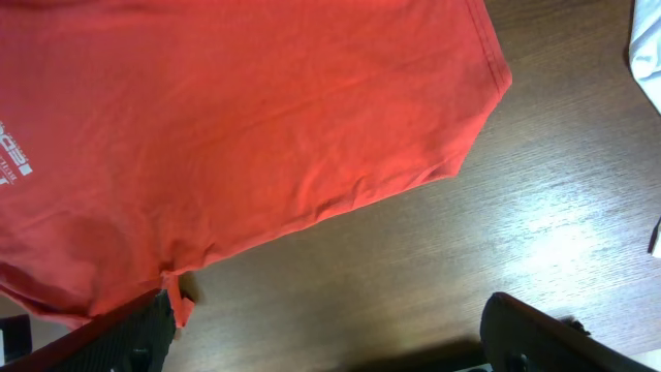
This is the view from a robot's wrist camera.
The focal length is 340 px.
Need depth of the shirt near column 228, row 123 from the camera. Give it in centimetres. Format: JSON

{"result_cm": 35.4}

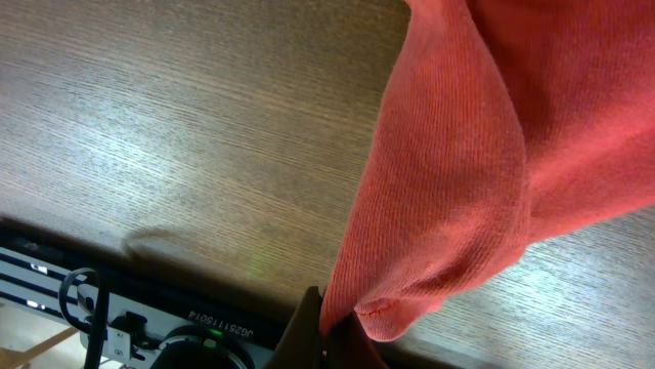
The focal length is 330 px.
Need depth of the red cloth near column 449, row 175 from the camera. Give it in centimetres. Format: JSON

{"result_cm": 12.8}

